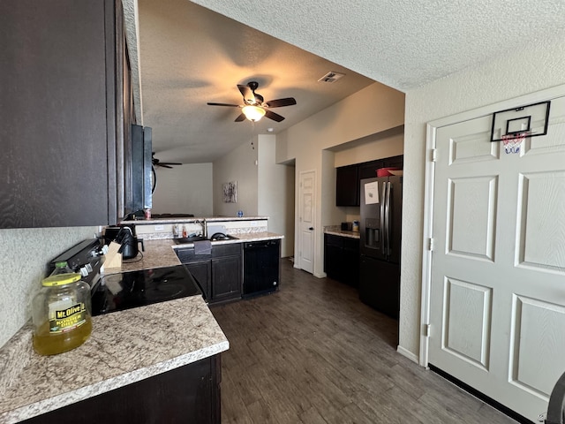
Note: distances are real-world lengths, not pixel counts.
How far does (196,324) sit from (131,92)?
1194 millimetres

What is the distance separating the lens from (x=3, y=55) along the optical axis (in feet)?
1.68

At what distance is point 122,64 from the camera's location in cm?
83

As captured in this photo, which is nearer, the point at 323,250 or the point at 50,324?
the point at 50,324

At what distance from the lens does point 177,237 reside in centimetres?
326

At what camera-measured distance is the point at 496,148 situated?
5.02 feet

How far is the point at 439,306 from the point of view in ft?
6.08

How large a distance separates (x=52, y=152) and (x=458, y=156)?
7.16 ft

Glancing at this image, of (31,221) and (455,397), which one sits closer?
(31,221)

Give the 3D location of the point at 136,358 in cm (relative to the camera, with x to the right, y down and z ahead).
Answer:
(-46, 46, 75)

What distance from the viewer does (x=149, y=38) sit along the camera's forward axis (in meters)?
2.03

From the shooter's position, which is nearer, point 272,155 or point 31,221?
point 31,221

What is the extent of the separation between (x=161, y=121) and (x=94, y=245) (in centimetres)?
321

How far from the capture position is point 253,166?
5531 millimetres

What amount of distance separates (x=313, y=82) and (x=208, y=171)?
22.6 feet

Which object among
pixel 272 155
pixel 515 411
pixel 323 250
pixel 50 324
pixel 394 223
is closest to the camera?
pixel 50 324

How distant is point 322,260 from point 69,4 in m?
4.09

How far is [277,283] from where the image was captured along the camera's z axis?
350 cm

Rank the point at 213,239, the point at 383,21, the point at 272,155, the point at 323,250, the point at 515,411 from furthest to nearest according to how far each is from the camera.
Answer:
the point at 272,155
the point at 323,250
the point at 213,239
the point at 515,411
the point at 383,21

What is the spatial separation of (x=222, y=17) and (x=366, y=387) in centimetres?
301

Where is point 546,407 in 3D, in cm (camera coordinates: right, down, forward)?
(156, 116, 139)

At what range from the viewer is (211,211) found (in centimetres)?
905

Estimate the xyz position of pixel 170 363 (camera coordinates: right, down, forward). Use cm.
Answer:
(-35, 48, 74)
